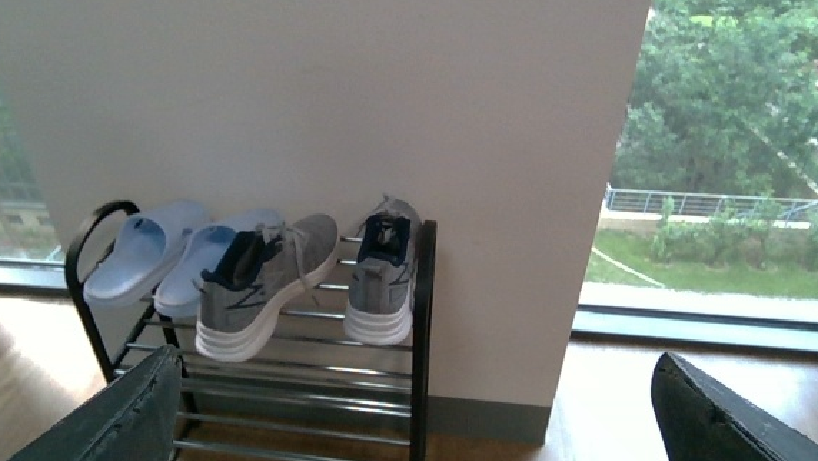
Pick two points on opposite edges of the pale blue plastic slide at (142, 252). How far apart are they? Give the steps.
Actual size ~ 8.0 cm
Edges: (117, 233), (168, 272)
Size in the image = sqrt((168 - 117)**2 + (272 - 233)**2) = 64 px
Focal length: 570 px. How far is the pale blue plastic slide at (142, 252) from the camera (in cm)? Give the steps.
Distance from the camera = focal length * actual size / size in the image = 570 * 8.0 / 64 = 71.2 cm
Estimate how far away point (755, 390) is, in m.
1.005
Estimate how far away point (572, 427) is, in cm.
98.7
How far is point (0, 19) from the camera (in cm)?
66.6
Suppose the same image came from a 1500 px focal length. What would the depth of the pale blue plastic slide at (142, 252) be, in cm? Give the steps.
Distance from the camera = focal length * actual size / size in the image = 1500 * 8.0 / 64 = 187.5 cm
